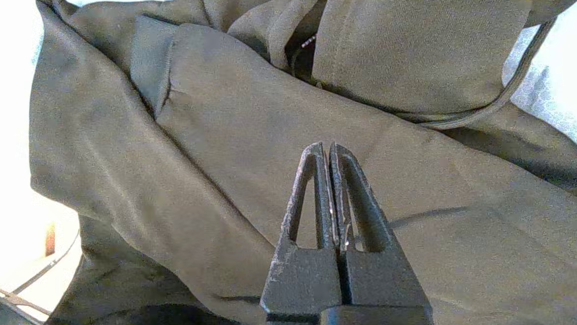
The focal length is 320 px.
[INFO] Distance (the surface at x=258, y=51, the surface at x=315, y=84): 5.7 cm.
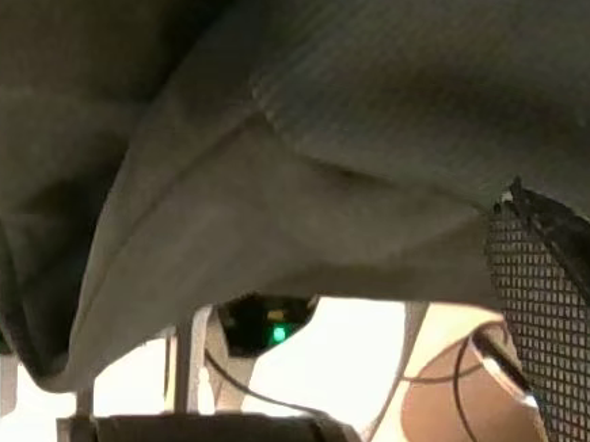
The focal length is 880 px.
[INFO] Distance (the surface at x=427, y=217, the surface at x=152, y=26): 7.0 cm.
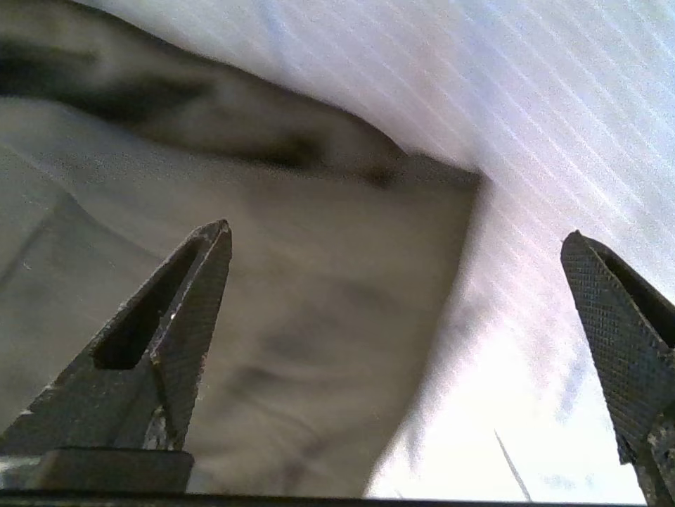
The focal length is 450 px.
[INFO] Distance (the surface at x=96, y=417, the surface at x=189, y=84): 13.2 cm.
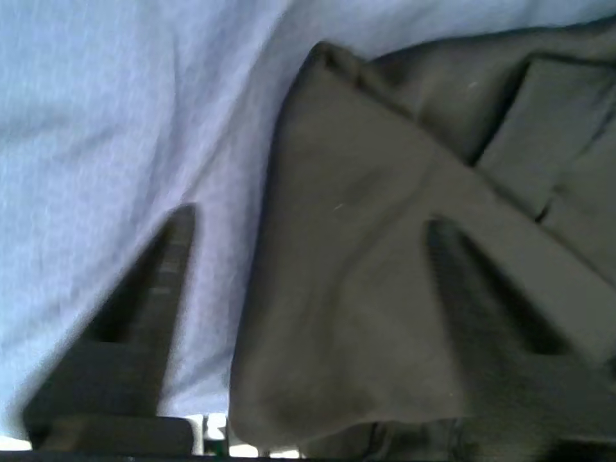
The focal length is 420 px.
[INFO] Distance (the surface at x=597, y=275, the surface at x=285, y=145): 24.5 cm.
